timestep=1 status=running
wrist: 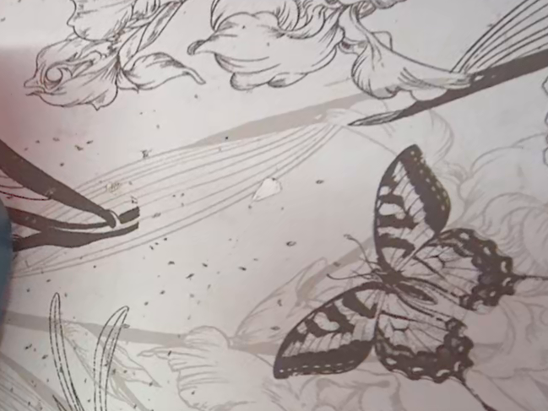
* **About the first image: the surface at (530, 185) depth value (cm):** 23.1
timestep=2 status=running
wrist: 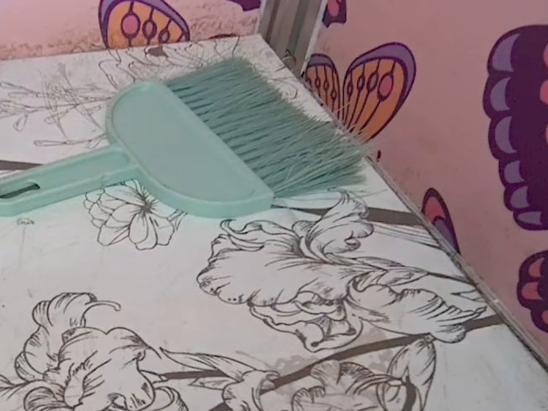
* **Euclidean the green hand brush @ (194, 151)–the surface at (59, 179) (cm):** 7.8
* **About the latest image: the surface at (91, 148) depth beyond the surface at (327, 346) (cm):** 6.7
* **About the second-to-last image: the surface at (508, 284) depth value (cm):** 21.8
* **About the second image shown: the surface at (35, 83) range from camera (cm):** 36.1
